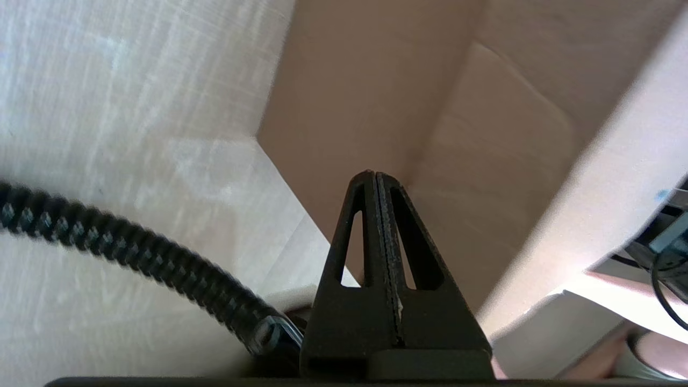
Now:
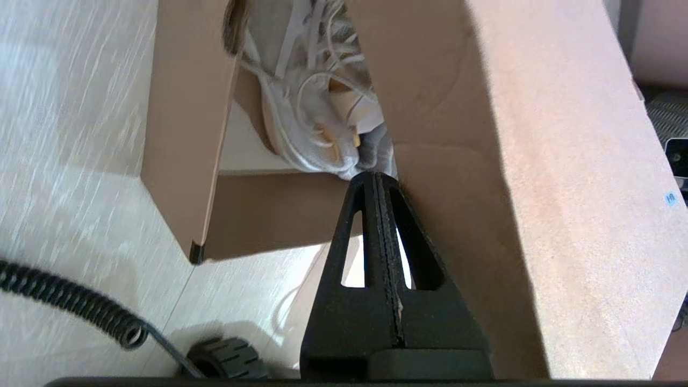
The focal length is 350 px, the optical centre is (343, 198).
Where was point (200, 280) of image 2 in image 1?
[304, 240]
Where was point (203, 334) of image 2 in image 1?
[297, 300]
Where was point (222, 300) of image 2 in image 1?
[322, 262]
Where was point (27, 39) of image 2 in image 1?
out of view
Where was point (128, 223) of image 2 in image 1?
[235, 158]
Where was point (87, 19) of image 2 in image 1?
out of view
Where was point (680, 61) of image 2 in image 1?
out of view
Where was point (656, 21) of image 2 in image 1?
out of view
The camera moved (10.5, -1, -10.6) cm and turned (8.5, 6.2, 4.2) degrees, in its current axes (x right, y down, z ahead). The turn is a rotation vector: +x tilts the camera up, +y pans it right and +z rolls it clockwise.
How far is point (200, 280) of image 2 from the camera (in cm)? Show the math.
Same point in image 1: (304, 240)
Lens distortion: small
Without the rotation = (304, 240) rotated by (-8.5, -6.2, -4.2) degrees = (269, 300)
Shift in x = 269 - 200 = 69 px
Pixels from centre = 269 - 343 = -74 px
Depth = (focal length · move right - pixels from centre · move ahead) / shift = (350 · 10.5 - (-74) · (-10.6)) / 69 = (3675 - 784.4) / 69 = 2890.6 / 69 = 41.9 cm
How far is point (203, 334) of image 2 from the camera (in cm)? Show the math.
Same point in image 1: (297, 300)
Lens distortion: small
Without the rotation = (297, 300) rotated by (-8.5, -6.2, -4.2) degrees = (264, 367)
Shift in x = 264 - 203 = 61 px
Pixels from centre = 264 - 343 = -79 px
Depth = (focal length · move right - pixels from centre · move ahead) / shift = (350 · 10.5 - (-79) · (-10.6)) / 61 = (3675 - 837.4) / 61 = 2837.6 / 61 = 46.5 cm
